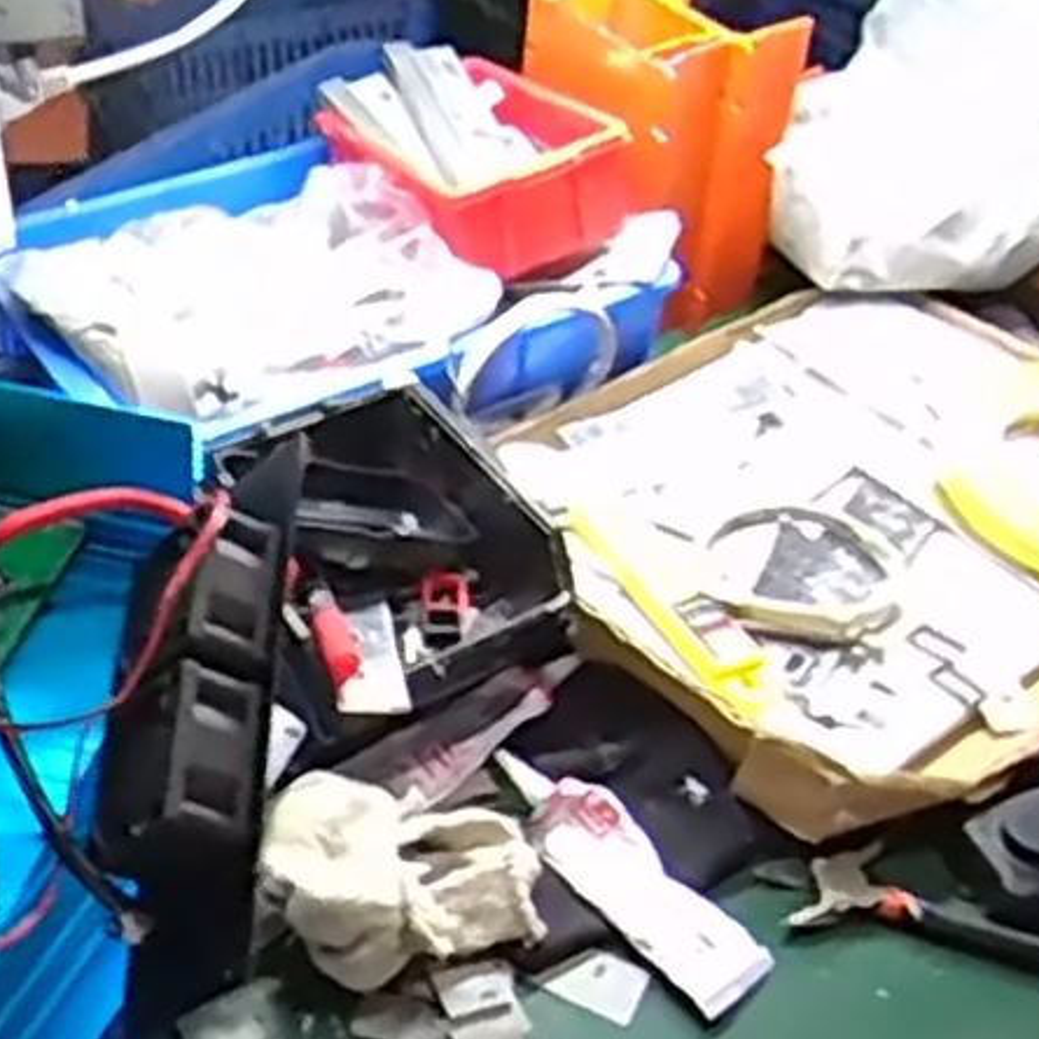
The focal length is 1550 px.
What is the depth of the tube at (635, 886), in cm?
57.3
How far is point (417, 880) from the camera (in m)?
0.526
